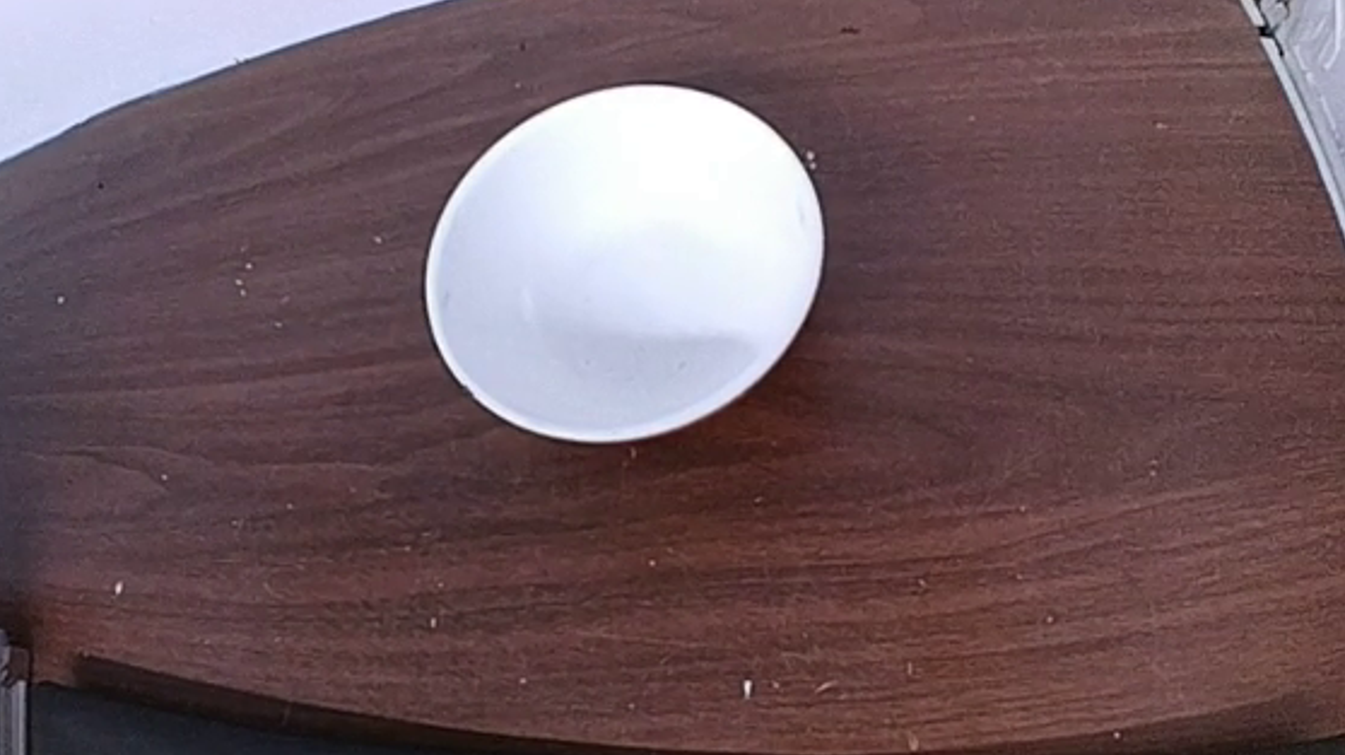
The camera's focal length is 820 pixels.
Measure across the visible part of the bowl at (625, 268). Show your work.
Real span ≈ 11.6 cm
Edges: (427, 313), (820, 214)
Span in pixels = √((820 - 427)² + (313 - 214)²) = 405 px
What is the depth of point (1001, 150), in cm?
27.0
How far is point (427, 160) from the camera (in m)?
0.326
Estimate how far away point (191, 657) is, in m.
0.285
